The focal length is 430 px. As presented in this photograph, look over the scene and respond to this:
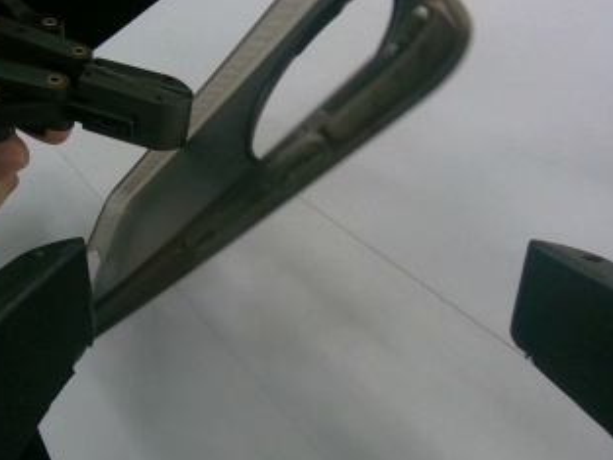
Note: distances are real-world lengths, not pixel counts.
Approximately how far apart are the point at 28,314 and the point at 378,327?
174 millimetres

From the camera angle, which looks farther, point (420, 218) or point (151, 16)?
point (151, 16)

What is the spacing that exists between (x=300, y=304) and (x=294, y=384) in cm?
4.2

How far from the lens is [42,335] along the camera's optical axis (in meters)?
0.066

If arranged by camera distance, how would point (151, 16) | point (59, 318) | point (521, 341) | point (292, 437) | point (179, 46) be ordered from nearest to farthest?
1. point (59, 318)
2. point (521, 341)
3. point (292, 437)
4. point (179, 46)
5. point (151, 16)

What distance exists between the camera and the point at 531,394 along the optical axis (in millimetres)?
187

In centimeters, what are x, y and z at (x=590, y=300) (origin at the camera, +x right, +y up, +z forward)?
(4.9, -1.2, 7.9)

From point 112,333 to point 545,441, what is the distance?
22.2cm

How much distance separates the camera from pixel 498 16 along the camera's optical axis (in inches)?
12.17

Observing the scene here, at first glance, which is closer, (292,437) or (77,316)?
(77,316)

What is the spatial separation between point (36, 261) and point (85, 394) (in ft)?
0.637

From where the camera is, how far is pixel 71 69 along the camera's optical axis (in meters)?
0.152

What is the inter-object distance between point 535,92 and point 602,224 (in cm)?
9.3

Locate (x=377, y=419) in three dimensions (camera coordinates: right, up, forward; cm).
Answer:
(3.1, -8.4, 19.3)

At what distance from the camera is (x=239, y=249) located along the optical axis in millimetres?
257

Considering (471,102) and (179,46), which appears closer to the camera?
(471,102)

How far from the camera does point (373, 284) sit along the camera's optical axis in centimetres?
22.7

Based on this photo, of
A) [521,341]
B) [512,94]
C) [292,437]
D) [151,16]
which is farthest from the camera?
[151,16]

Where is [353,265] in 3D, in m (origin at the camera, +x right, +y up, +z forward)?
(0.025, -0.019, 0.235)

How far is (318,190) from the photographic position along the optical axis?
0.875 ft

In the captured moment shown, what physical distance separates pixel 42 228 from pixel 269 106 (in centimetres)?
19.6

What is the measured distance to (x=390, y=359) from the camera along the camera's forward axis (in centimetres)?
20.5

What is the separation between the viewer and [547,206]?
0.229 meters
